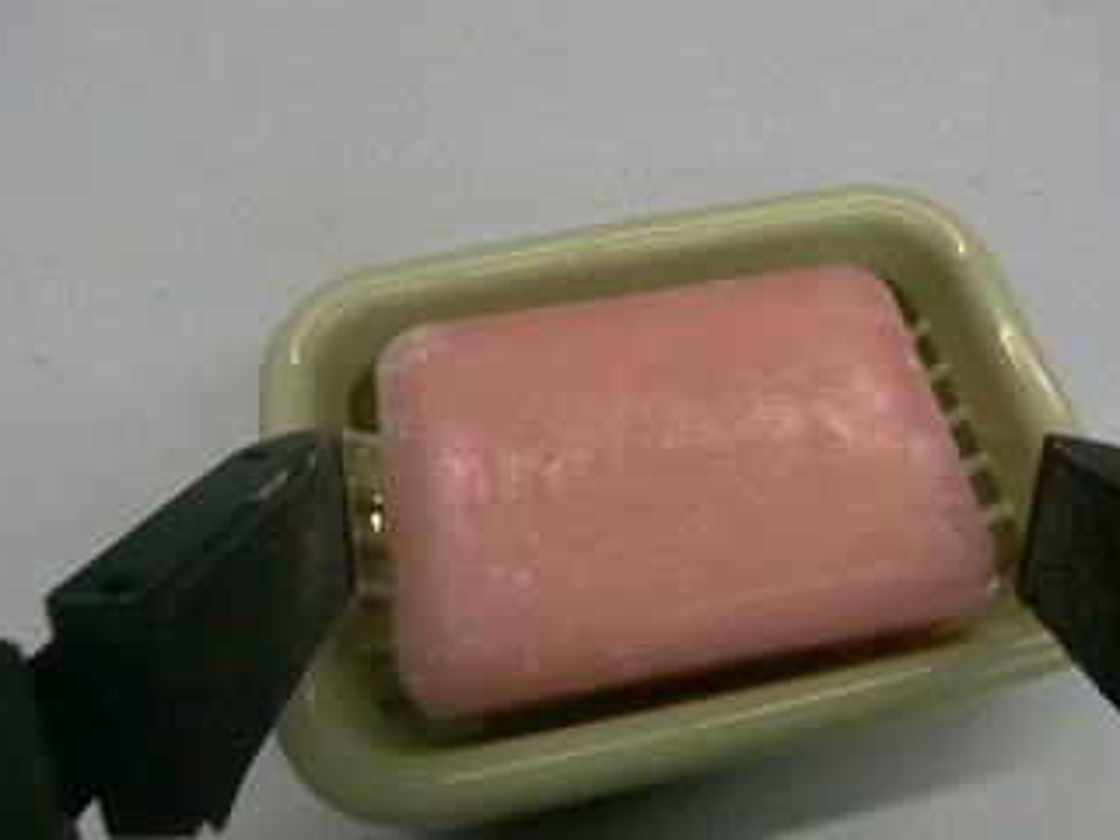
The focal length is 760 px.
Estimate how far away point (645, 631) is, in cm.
9.2
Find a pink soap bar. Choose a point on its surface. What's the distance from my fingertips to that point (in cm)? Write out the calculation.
Where the fingertips would meet: at (674, 470), depth ≈ 11.4 cm
Pink soap bar: at (677, 498), depth ≈ 9.6 cm
Forward = object depth - fingertip depth = 9.6 - 11.4 = -1.8 cm
Right of the fingertips ≈ -0.1 cm
Down from the fingertips ≈ 0.2 cm
Total distance = sqrt(forward^2 + right^2 + down^2) = sqrt((-1.8)^2 + (-0.1)^2 + 0.2^2) = 1.8 cm
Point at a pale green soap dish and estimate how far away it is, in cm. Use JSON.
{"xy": [404, 771], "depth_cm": 9.4}
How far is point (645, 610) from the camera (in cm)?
9.2
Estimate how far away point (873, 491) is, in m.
0.096
